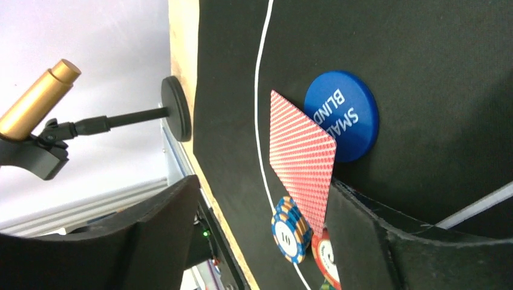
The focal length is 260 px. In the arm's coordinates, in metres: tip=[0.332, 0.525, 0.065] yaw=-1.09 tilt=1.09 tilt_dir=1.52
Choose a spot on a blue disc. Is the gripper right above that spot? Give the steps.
Blue disc: pixel (340, 107)
Where the gripper would land: (301, 181)
Offset right in the picture ~ 0.020 m
Offset up in the picture ~ 0.049 m
Picture right, in the arm's axes = (cos(yaw), sin(yaw)) = (cos(-1.09), sin(-1.09)) = (0.462, -0.887)
Picture up, in the arm's axes = (-sin(yaw), cos(yaw)) = (0.887, 0.462)
Move = offset right * picture right + offset up * picture up = 0.020 * (0.462, -0.887) + 0.049 * (0.887, 0.462) = (0.053, 0.005) m
Target = tip + move = (0.332, 0.525) + (0.053, 0.005) = (0.385, 0.530) m
Distance to move = sqrt(0.053**2 + 0.005**2) = 0.053 m
Lined up (within 0.02 m)? 0.053 >= 0.02, so no
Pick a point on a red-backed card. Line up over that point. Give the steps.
Red-backed card: pixel (302, 144)
Where the gripper would land: (301, 181)
Offset right in the picture ~ 0.000 m
Offset up in the picture ~ 0.025 m
Picture right, in the arm's axes = (cos(yaw), sin(yaw)) = (cos(-1.09), sin(-1.09)) = (0.462, -0.887)
Picture up, in the arm's axes = (-sin(yaw), cos(yaw)) = (0.887, 0.462)
Move = offset right * picture right + offset up * picture up = 0.000 * (0.462, -0.887) + 0.025 * (0.887, 0.462) = (0.022, 0.012) m
Target = tip + move = (0.332, 0.525) + (0.022, 0.012) = (0.354, 0.537) m
Distance to move = sqrt(0.022**2 + 0.012**2) = 0.025 m
Already lined up (within 0.02 m)? 0.025 >= 0.02, so no
